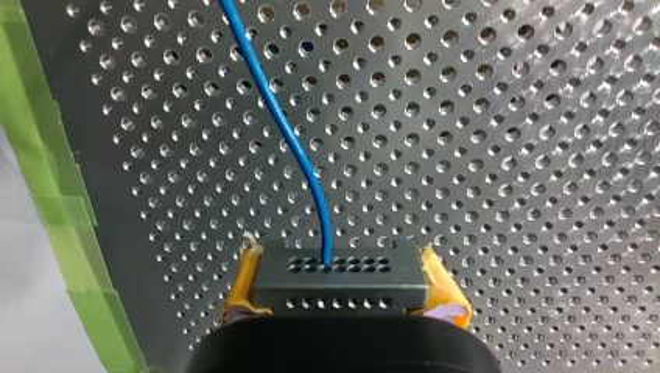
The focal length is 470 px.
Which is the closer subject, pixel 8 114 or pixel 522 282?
pixel 8 114

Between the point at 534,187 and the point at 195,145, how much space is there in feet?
0.741

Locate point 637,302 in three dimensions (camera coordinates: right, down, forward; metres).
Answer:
(0.229, 0.077, 0.352)

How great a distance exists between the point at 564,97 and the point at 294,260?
0.731 ft

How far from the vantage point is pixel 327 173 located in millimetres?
311

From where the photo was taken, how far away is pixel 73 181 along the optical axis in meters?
0.329

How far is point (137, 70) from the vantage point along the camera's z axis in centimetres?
28.3

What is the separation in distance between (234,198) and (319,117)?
3.45 inches

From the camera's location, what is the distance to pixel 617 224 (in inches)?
12.49

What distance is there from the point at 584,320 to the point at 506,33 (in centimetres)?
23.7

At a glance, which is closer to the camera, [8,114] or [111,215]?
[8,114]

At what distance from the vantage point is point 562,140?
0.288 m

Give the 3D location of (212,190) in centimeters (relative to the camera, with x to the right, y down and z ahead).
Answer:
(-8.3, -0.6, 32.5)

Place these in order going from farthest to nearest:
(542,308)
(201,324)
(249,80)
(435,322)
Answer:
(201,324), (542,308), (249,80), (435,322)

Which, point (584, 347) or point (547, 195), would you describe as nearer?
point (547, 195)

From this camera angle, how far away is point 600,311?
1.179 ft

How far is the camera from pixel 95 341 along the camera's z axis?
42.2 centimetres

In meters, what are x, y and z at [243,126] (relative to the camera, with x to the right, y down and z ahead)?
(-0.056, -0.046, 0.298)

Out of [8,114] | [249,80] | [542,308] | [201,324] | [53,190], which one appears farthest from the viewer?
[201,324]

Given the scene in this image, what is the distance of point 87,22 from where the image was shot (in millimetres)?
269

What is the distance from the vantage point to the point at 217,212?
334 millimetres

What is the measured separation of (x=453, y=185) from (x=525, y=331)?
152 millimetres

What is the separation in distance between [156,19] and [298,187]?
0.431ft
